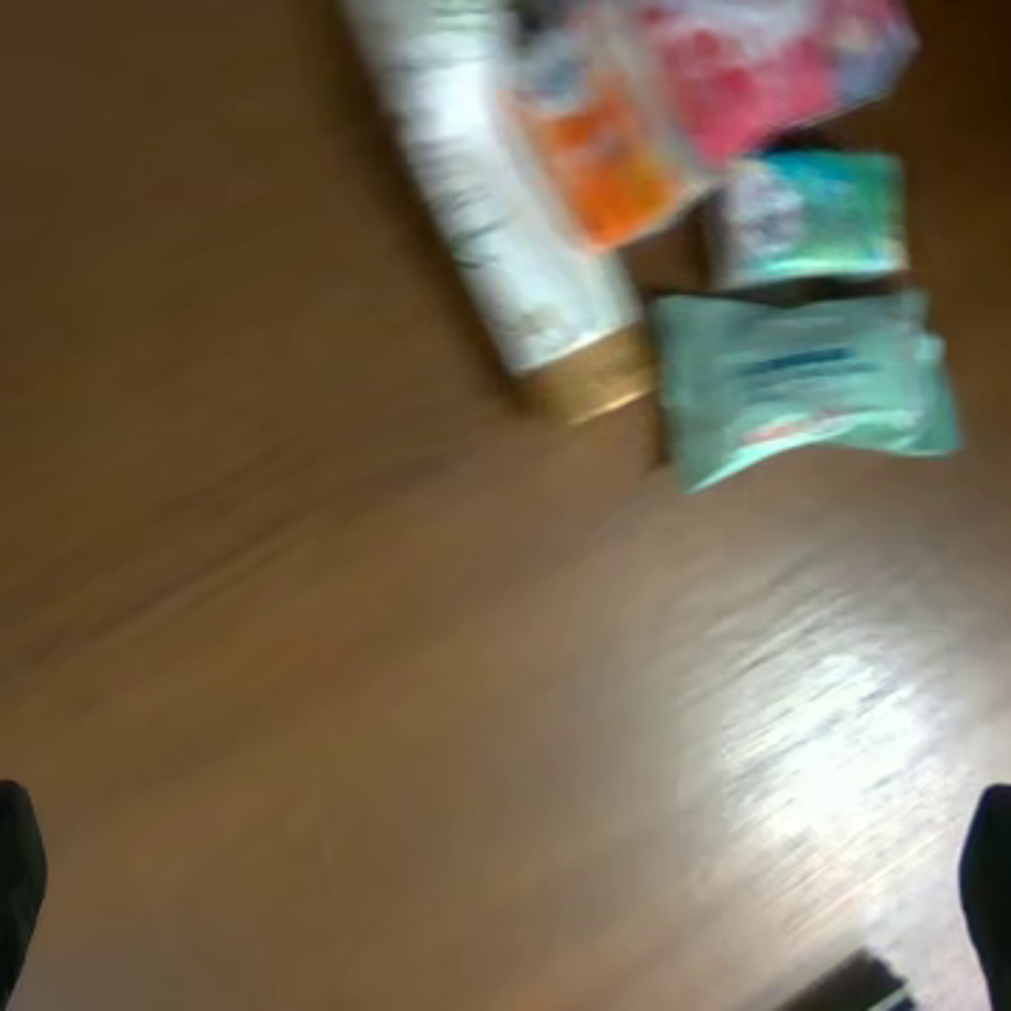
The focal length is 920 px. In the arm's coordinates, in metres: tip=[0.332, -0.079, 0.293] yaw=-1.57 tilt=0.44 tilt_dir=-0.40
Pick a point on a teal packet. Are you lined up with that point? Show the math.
Teal packet: pixel (818, 374)
Going straight down, the gripper lands at: (369, 564)
Offset right in the image ≈ 0.186 m
Offset up in the image ≈ 0.081 m
Image right, in the arm's axes = (cos(yaw), sin(yaw)) = (cos(-1.57), sin(-1.57)) = (0.001, -1.000)
Image up, in the arm's axes = (-sin(yaw), cos(yaw)) = (1.000, 0.001)
Move = offset right · image right + offset up · image up = 0.186 · (0.001, -1.000) + 0.081 · (1.000, 0.001) = (0.081, -0.186) m
Target = tip + move = (0.332, -0.079) + (0.081, -0.186) = (0.413, -0.265) m
Distance to move = √(0.081² + (-0.186)²) = 0.203 m
Lined up (within 0.02 m)? 0.203 ≥ 0.02, so no
